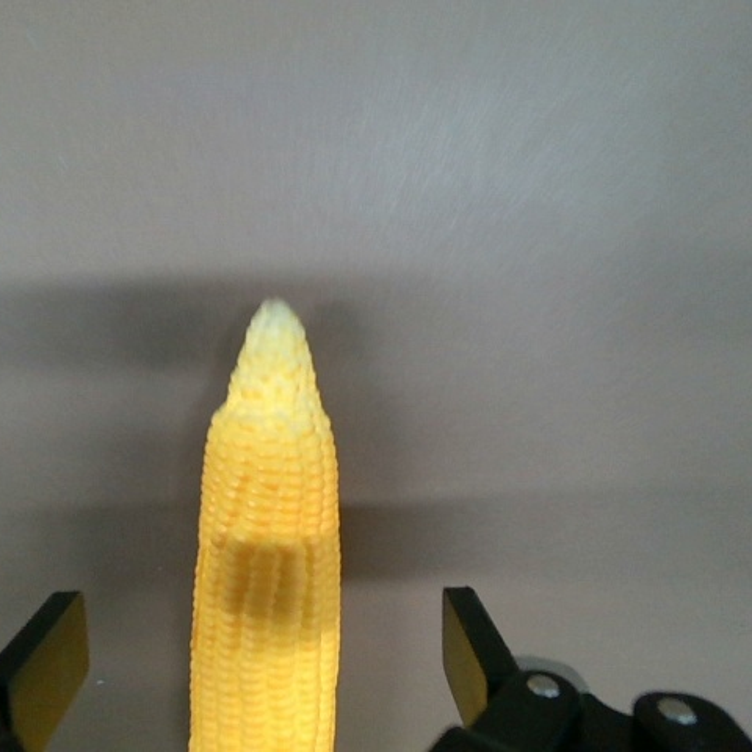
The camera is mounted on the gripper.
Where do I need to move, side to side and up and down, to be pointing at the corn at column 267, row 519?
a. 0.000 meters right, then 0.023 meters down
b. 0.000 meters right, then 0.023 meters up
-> b
